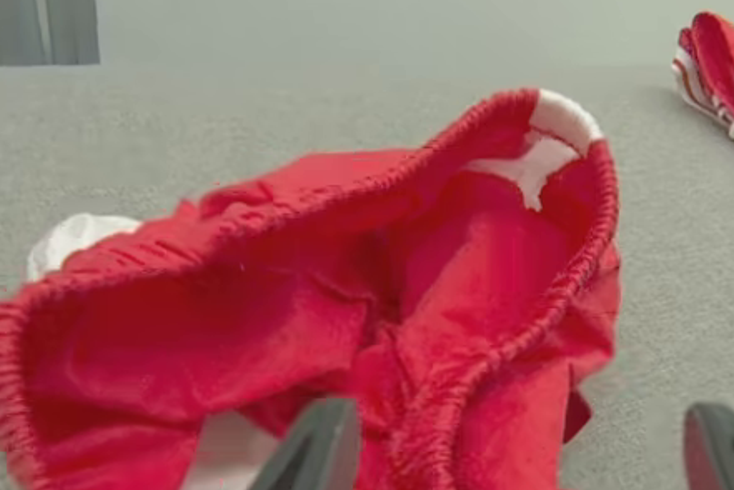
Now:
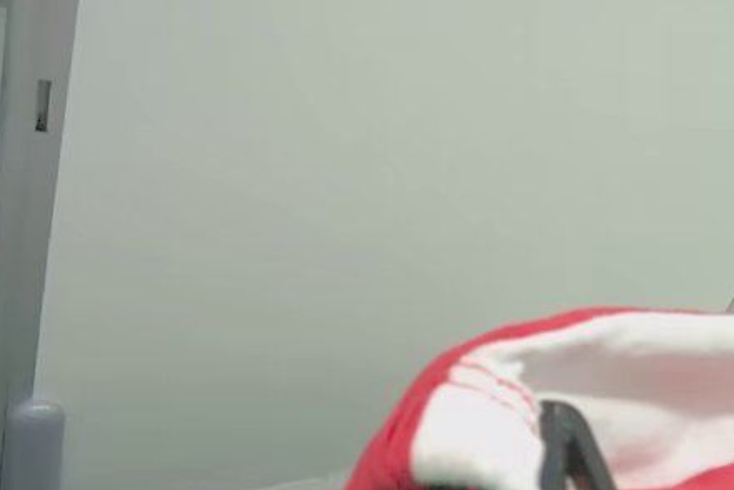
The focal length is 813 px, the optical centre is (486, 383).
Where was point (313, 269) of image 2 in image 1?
out of view
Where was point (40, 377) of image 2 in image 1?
[101, 47]
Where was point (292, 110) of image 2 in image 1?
out of view
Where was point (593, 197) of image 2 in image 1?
out of view
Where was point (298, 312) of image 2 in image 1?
out of view
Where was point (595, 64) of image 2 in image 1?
out of view
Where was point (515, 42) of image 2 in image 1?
out of view
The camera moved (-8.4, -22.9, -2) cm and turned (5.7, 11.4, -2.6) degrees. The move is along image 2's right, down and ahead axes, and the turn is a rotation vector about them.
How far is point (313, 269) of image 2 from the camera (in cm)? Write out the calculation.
Same point in image 1: out of view, so can't triangulate
Depth by eye ≈ 72.4 cm
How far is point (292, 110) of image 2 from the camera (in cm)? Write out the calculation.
Same point in image 1: out of view, so can't triangulate
Depth by eye ≈ 61.4 cm
